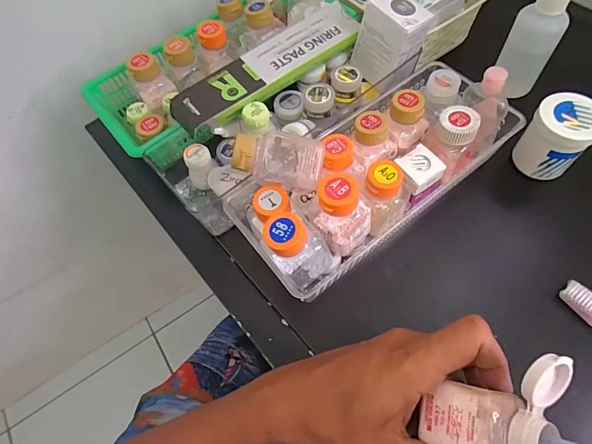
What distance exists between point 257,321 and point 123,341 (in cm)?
78.9

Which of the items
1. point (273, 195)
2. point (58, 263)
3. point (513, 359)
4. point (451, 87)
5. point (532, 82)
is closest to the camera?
point (273, 195)

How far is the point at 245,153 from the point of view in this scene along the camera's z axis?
0.936 ft

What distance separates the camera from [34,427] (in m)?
0.881

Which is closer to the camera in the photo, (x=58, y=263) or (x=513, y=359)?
(x=513, y=359)

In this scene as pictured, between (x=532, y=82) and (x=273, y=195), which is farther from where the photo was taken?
(x=532, y=82)

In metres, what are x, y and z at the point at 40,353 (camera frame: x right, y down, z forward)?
(-0.570, 0.294, 0.838)

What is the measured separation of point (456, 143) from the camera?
326mm

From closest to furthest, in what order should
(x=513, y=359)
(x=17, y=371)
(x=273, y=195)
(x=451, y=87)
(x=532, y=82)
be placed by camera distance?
(x=273, y=195), (x=451, y=87), (x=532, y=82), (x=513, y=359), (x=17, y=371)

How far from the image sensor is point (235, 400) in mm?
266

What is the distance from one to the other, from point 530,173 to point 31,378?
3.461 ft

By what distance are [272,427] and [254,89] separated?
281mm

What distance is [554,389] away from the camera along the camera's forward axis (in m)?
0.198

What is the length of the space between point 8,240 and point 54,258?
0.362 ft

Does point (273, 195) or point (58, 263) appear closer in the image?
point (273, 195)

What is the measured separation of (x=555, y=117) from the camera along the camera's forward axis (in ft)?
1.045

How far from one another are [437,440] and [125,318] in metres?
0.899

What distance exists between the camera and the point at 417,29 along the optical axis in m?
0.343

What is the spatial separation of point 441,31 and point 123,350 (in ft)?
3.241

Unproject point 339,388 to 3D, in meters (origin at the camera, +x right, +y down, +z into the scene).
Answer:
(0.028, 0.106, 0.232)

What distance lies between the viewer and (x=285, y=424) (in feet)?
0.780

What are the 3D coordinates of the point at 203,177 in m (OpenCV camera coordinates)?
(-0.093, -0.045, 0.374)

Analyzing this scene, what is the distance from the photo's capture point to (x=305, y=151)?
0.956 feet
